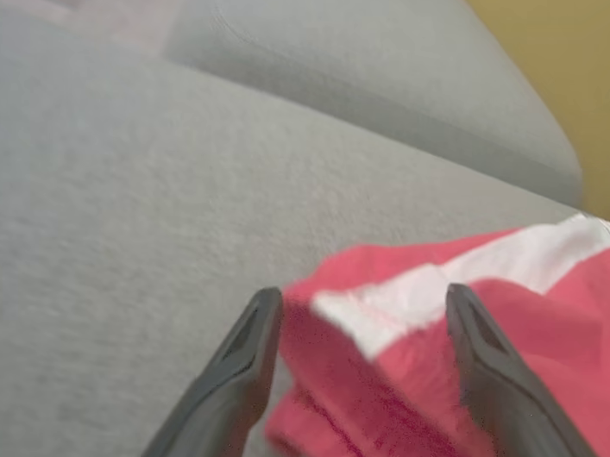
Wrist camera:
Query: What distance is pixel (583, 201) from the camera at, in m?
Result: 0.601
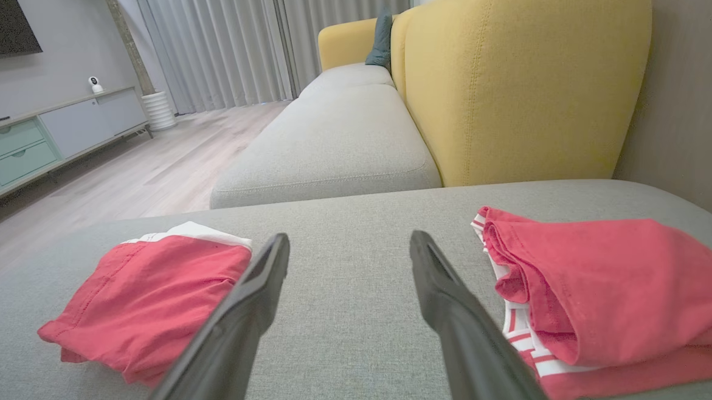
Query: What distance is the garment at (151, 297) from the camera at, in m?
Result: 0.274
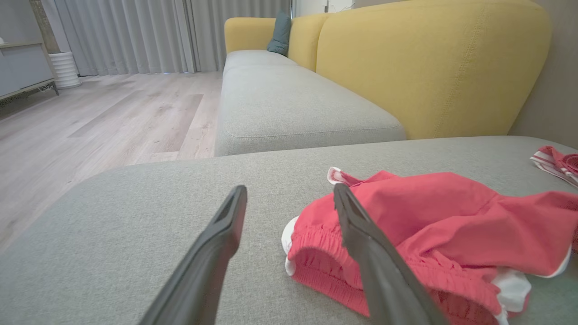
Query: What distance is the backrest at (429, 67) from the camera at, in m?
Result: 0.607
